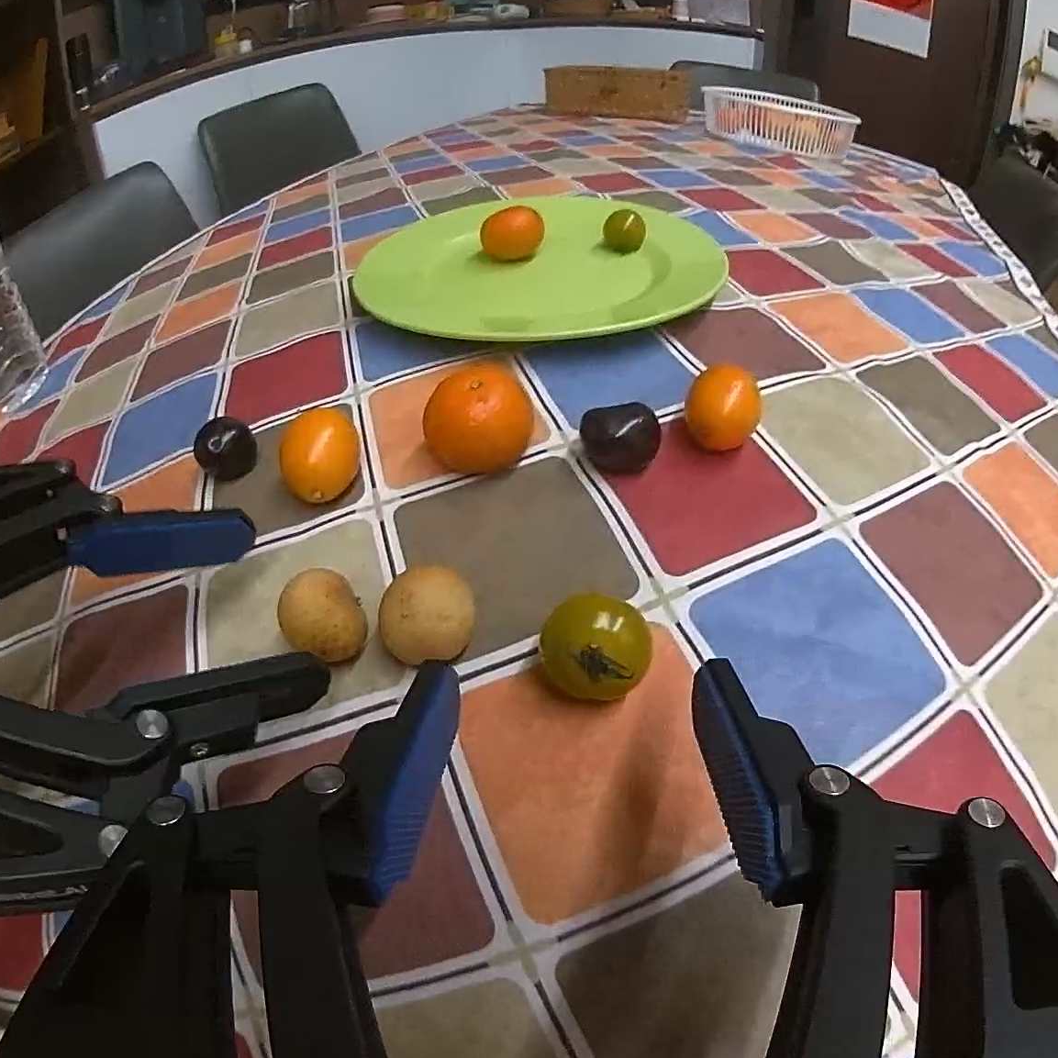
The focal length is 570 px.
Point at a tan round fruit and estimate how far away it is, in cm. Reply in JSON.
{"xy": [427, 613], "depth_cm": 14.5}
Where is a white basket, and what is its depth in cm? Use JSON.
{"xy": [748, 116], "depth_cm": 66.8}
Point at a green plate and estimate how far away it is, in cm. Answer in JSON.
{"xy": [427, 282], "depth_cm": 31.4}
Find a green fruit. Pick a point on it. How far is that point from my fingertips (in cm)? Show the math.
Where the fingertips would meet: at (580, 674), depth ≈ 12.9 cm
Green fruit: at (595, 638), depth ≈ 13.9 cm
Forward = object depth − fingertip depth = 13.9 − 12.9 = 1.0 cm
Right of the fingertips ≈ 0.4 cm
Down from the fingertips ≈ -0.7 cm
Straight-line distance = √(forward² + right² + down²) = √(1.0² + 0.4² + (-0.7)²) = 1.3 cm
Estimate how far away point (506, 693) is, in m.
0.153
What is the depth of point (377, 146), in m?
1.239
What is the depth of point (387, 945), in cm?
10.4
